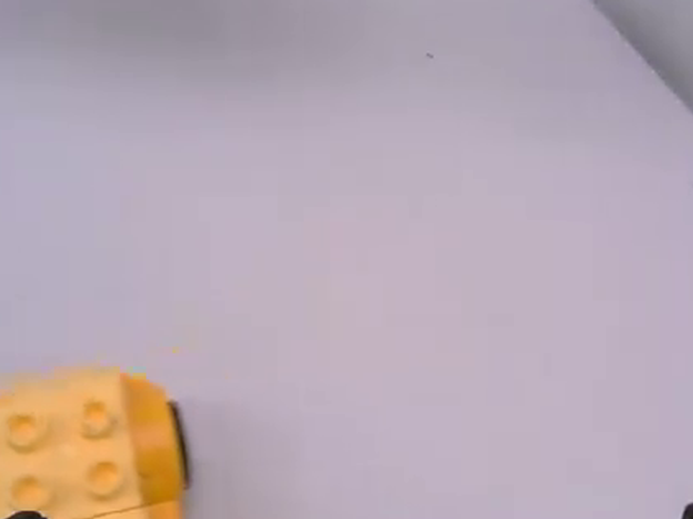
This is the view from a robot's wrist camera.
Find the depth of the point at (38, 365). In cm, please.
Roughly 20.6 centimetres.

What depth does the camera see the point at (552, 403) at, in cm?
Roughly 24.7 centimetres.

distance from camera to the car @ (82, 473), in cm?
Roughly 15.0 centimetres.

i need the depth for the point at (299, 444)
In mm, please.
Roughly 210 millimetres.

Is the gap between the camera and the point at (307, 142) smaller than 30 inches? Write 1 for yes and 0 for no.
1

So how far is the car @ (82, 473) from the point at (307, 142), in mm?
Roughly 196 millimetres.

